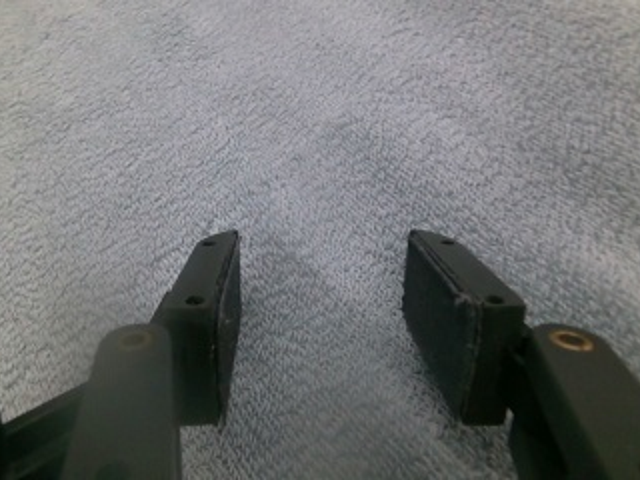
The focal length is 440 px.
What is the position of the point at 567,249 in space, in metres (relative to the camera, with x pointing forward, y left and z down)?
(0.132, -0.071, 0.003)

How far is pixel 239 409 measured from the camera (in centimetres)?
10.3

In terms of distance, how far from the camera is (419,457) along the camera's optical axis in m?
0.108

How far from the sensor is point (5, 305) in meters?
0.128

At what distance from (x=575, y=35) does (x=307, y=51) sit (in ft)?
0.326

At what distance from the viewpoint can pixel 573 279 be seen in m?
0.114

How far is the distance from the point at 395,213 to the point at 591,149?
0.232ft

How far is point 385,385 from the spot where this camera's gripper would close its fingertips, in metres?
0.034

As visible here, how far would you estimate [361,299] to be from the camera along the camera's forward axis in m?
0.117

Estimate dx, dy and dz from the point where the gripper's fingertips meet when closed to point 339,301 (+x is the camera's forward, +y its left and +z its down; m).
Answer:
(0.012, -0.006, 0.009)

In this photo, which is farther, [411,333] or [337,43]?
[337,43]

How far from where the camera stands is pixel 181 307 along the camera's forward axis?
7.2cm

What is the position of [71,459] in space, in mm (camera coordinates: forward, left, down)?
(47, 29, 25)

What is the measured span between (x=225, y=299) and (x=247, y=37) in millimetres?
146

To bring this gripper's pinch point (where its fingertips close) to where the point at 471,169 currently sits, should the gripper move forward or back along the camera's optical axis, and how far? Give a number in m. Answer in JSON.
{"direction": "forward", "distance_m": 0.035}

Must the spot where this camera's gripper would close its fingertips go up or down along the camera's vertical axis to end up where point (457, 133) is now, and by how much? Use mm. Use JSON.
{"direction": "up", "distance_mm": 46}

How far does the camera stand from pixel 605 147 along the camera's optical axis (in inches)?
5.71

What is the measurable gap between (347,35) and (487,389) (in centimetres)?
15.2

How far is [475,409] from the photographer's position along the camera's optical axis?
77 mm

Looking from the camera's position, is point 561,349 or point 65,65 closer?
point 561,349

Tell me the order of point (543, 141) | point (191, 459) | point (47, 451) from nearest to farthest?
point (47, 451) → point (191, 459) → point (543, 141)

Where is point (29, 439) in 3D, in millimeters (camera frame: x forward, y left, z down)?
(59, 42, 29)

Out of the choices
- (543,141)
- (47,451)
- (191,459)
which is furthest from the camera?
(543,141)

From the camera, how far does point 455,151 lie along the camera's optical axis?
15.2 centimetres

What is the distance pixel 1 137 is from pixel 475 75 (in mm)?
198

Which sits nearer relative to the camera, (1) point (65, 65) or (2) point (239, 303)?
(2) point (239, 303)

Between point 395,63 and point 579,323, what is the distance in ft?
0.379
